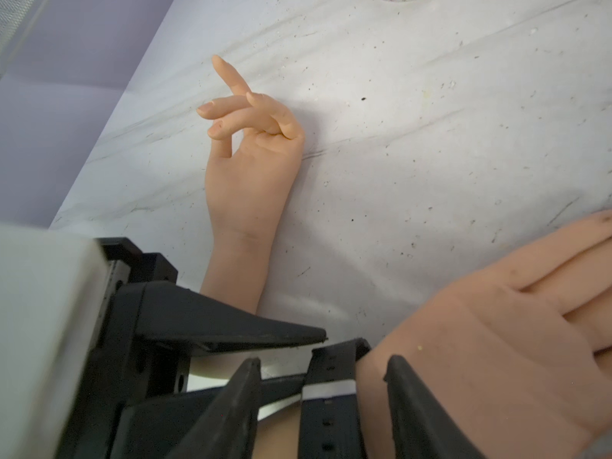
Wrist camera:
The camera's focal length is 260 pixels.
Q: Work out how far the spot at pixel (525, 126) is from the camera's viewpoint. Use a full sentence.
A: From the viewpoint of this photo, the spot at pixel (525, 126) is 5.7 in away.
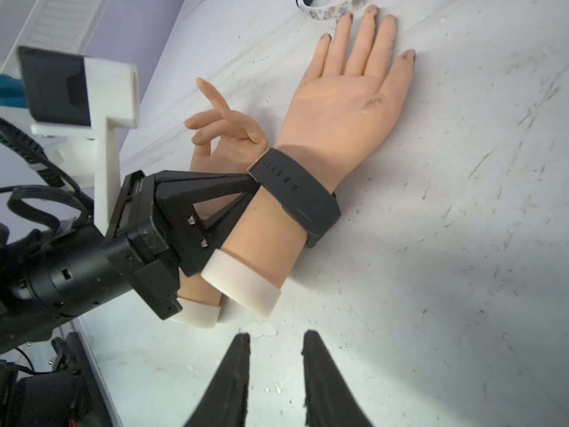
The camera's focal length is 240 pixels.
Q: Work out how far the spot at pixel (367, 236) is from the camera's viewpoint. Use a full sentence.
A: From the viewpoint of this photo, the spot at pixel (367, 236) is 6.8 in away.
